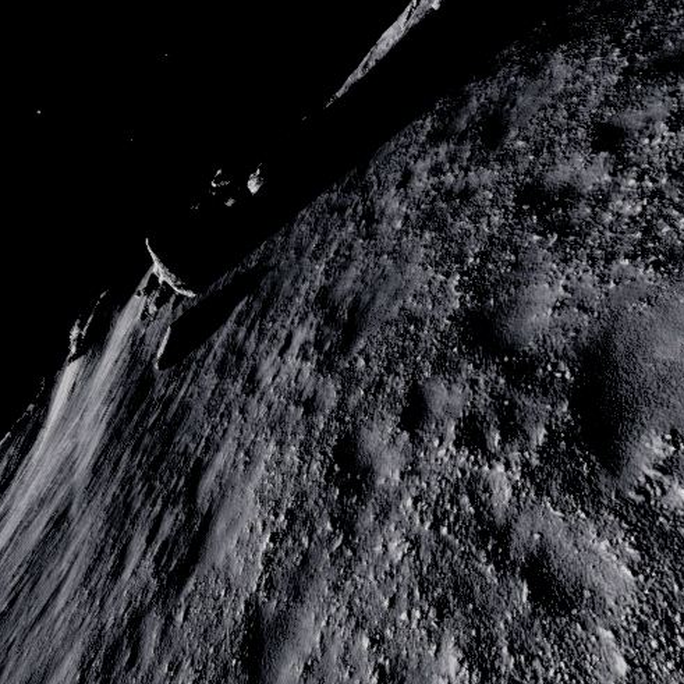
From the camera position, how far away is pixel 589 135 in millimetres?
5807

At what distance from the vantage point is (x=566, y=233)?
5.04m

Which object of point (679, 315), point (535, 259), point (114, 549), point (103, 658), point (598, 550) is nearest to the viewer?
point (598, 550)

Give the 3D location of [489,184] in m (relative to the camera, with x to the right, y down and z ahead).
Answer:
(2.23, -2.34, 6.81)

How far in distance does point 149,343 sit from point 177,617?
41.0 ft

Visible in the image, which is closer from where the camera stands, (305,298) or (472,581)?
(472,581)

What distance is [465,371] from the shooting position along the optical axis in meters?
4.77

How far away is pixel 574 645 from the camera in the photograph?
250 cm

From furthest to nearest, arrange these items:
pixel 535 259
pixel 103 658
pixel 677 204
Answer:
pixel 103 658 > pixel 535 259 > pixel 677 204

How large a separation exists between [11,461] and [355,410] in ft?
132

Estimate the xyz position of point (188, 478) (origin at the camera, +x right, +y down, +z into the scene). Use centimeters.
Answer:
(-287, 258, 833)

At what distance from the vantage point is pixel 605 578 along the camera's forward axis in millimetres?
2610

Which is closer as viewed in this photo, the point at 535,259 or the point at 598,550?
the point at 598,550

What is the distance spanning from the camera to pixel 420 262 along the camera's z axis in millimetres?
6877

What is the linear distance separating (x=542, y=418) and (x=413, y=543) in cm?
158

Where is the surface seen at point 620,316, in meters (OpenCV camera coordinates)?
(2.41, -0.21, 3.80)

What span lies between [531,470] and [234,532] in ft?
13.8

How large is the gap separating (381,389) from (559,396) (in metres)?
2.31

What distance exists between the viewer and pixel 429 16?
20.4m

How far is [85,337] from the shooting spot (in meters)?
31.4

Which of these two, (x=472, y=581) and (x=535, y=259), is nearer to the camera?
(x=472, y=581)

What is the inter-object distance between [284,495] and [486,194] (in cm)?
516

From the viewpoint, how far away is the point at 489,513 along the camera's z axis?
11.4 ft
